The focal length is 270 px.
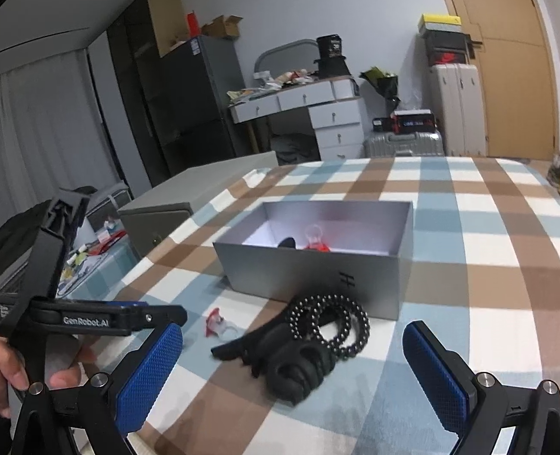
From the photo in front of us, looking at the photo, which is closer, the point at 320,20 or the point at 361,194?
the point at 361,194

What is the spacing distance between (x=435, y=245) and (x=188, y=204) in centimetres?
45.7

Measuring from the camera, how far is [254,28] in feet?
6.208

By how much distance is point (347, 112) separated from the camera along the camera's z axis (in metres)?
1.602

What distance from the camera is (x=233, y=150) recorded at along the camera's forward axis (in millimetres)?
2075

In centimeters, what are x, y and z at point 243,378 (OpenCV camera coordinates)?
(-3.0, 11.8, 18.3)

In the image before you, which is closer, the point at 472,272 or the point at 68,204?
the point at 68,204

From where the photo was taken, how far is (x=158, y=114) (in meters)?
2.266

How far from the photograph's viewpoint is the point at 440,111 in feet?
4.508

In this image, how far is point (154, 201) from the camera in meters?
0.643

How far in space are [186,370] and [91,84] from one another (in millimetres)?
3594

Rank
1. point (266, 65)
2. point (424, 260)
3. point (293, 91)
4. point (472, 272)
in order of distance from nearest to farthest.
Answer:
point (472, 272), point (424, 260), point (293, 91), point (266, 65)

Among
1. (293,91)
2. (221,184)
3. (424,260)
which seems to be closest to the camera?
(424,260)

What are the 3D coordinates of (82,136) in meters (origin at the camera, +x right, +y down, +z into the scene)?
(-2.435, -1.157, 2.454)

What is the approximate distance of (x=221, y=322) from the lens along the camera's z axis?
24.8 cm

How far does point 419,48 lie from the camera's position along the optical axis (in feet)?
4.855

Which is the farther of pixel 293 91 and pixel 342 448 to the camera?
pixel 293 91

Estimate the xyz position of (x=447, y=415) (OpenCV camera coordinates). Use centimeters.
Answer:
(5.2, 5.8, 5.4)

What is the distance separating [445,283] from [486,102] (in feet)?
7.145

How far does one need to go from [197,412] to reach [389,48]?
2.278 meters

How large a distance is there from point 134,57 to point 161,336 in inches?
118.54

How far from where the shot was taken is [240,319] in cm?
24.8

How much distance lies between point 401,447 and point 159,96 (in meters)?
2.771
